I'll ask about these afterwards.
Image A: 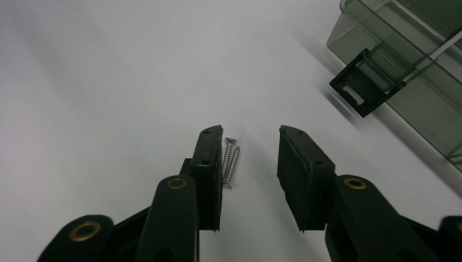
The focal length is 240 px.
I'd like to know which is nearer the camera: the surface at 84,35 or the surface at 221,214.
It looks like the surface at 221,214 is nearer.
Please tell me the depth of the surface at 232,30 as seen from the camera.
The surface at 232,30 sits about 16.2 cm away.
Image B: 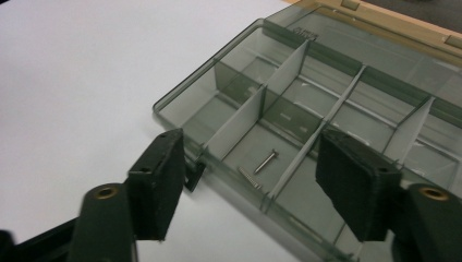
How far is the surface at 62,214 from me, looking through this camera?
It's 16.7 cm away.
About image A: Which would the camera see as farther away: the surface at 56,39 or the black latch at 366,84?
The surface at 56,39 is further.
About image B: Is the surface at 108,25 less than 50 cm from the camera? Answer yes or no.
yes
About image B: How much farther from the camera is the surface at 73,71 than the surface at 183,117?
Just about 4.7 cm.
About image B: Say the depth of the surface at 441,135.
Roughly 18.4 cm from the viewpoint.
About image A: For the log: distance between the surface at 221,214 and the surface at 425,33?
17.3 cm or so.
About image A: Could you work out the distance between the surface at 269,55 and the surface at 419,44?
9.7 cm
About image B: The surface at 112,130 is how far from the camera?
Roughly 20.3 cm.
